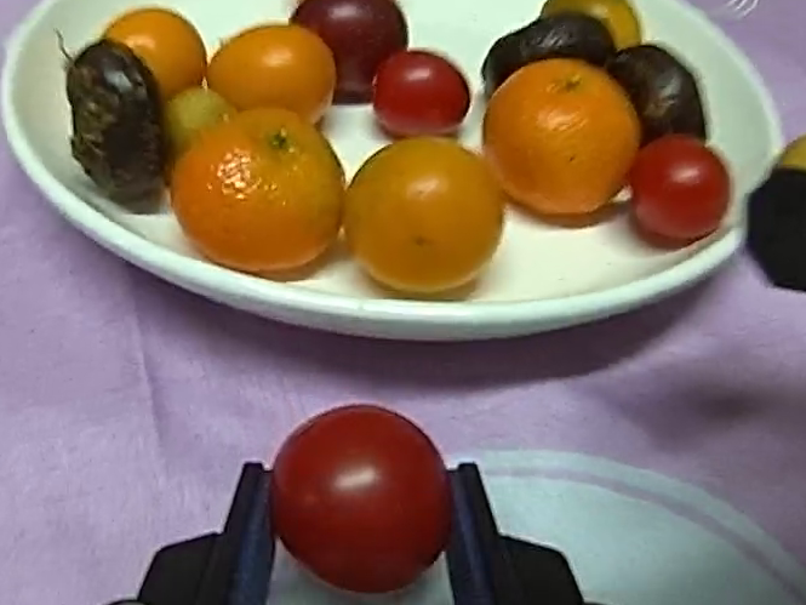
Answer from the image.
**Find a white plate and give the pixel.**
column 114, row 240

**What's the red cherry tomato at column 364, row 494's width? In cm, please. A rough figure will do. Tell me briefly.**
The red cherry tomato at column 364, row 494: about 3 cm.

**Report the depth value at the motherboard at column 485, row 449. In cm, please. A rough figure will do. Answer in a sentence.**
I can't tell, because I don't see any motherboard.

